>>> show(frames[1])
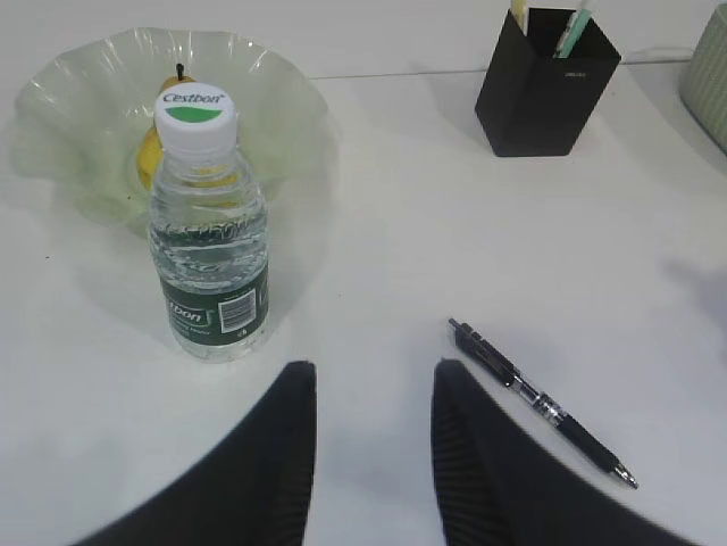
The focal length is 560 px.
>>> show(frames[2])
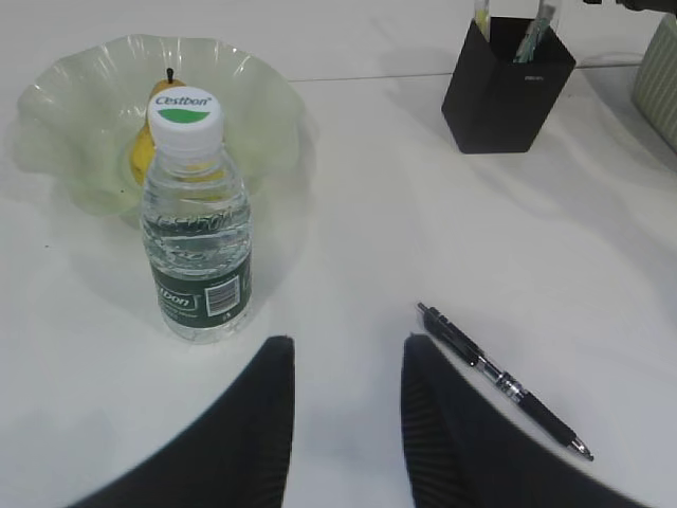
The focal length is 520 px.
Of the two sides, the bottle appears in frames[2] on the left.
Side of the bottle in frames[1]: left.
